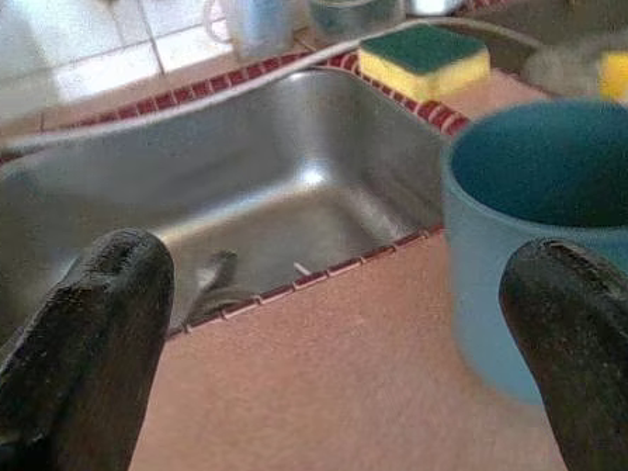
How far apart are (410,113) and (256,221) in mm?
238

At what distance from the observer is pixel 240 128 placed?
23.33 inches

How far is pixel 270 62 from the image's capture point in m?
0.590

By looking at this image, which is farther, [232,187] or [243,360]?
[232,187]

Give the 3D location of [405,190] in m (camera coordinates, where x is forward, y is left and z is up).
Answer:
(0.519, -0.083, 0.042)

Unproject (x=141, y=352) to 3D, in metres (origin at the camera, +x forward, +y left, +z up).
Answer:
(0.084, 0.026, -0.017)

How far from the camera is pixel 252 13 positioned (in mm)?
566

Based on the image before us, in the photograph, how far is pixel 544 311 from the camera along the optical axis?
0.295 feet

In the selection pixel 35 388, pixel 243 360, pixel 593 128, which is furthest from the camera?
pixel 243 360

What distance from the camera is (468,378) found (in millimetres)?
241

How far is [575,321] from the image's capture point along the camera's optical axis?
0.081 m

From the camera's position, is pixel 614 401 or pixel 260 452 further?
pixel 260 452

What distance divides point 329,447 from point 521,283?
0.152 m

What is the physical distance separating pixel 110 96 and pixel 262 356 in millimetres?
434

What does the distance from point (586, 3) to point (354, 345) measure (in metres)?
0.614

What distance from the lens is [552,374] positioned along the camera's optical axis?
0.087m

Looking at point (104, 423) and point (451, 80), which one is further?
point (451, 80)

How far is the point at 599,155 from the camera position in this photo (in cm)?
21.2

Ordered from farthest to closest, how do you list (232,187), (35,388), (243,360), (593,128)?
(232,187) > (243,360) > (593,128) > (35,388)

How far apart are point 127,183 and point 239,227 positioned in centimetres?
13.0

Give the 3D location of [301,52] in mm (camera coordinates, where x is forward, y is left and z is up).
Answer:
(592, 14, 194)

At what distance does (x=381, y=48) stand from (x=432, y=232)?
23.4 cm

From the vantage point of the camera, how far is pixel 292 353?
0.268 metres
